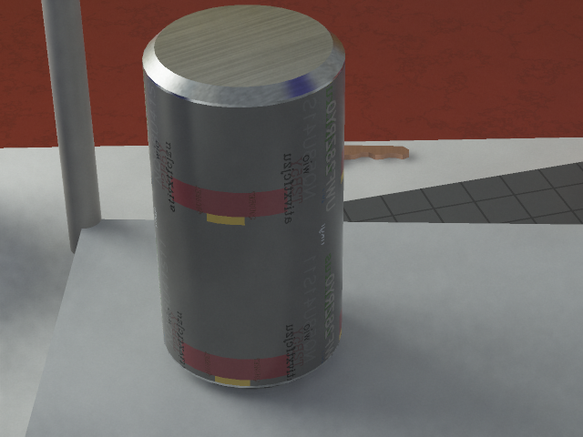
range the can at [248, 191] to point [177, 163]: 0.025 meters
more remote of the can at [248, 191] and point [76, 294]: point [76, 294]
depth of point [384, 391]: 0.506 meters
